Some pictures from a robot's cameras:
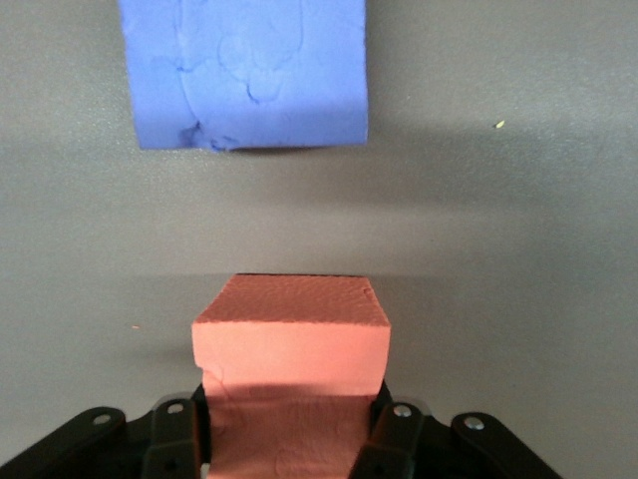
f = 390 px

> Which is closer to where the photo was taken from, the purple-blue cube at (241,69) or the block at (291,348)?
The purple-blue cube.
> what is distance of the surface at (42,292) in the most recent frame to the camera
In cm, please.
About 17.9 cm.
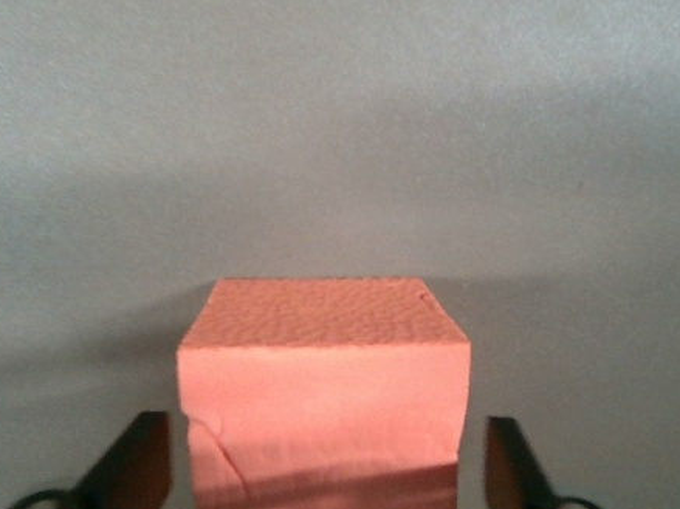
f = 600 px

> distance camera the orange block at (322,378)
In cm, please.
About 12.2 cm.
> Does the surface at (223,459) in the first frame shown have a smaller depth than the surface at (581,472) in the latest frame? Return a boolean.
True
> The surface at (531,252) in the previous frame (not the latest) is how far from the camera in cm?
About 17.1 cm.
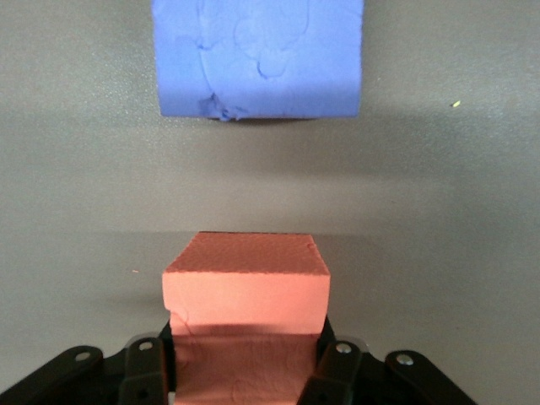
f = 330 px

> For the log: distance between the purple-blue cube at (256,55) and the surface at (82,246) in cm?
About 14.4 cm.
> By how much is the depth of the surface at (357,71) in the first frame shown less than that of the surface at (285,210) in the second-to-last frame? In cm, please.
7.1 cm.
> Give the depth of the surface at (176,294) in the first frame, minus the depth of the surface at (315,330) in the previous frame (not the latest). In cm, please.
4.8 cm.
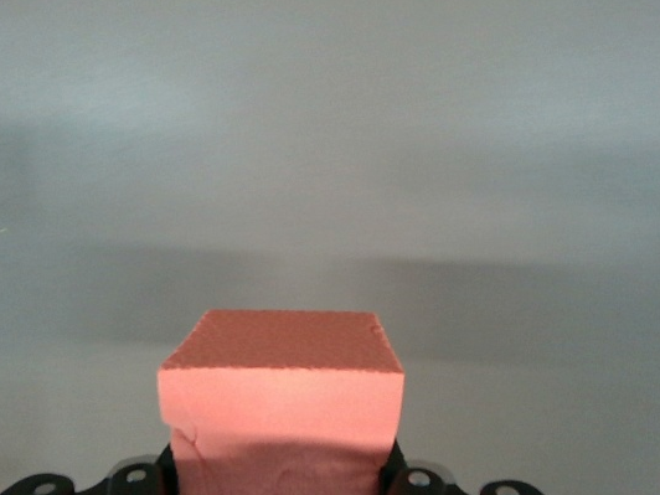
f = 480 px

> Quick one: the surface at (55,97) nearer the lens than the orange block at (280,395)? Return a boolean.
False
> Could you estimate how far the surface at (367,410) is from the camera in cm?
About 12.1 cm.
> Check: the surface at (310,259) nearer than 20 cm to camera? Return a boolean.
False
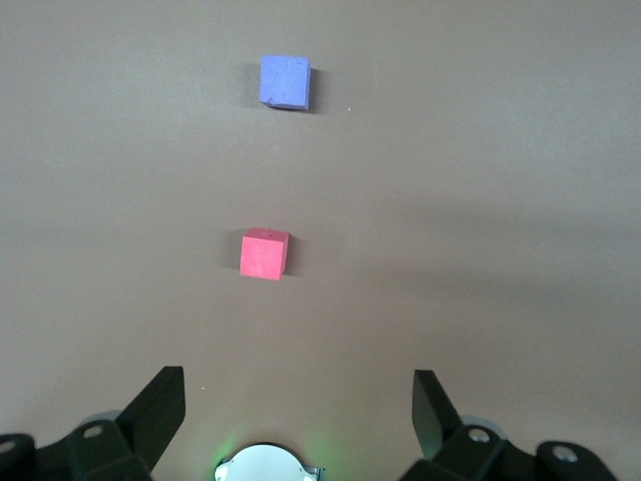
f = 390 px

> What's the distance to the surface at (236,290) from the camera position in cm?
About 64.2 cm.
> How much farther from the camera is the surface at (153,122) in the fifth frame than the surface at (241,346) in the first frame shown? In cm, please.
46.3 cm.
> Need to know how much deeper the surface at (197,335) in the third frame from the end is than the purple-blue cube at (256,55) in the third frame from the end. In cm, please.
About 2.7 cm.
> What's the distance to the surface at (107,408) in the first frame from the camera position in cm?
About 11.3 cm.
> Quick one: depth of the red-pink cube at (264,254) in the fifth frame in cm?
About 56.4 cm.
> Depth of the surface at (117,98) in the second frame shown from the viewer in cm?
About 16.0 cm.
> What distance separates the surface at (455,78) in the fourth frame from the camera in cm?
About 27.2 cm.
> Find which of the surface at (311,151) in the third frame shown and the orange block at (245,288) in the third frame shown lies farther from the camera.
The surface at (311,151) in the third frame shown.
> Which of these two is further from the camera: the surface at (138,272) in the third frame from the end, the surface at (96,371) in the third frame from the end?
The surface at (138,272) in the third frame from the end.
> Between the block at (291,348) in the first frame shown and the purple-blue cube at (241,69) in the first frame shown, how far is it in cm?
About 8.0 cm.
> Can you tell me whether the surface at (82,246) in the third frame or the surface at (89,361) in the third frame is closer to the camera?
The surface at (89,361) in the third frame.
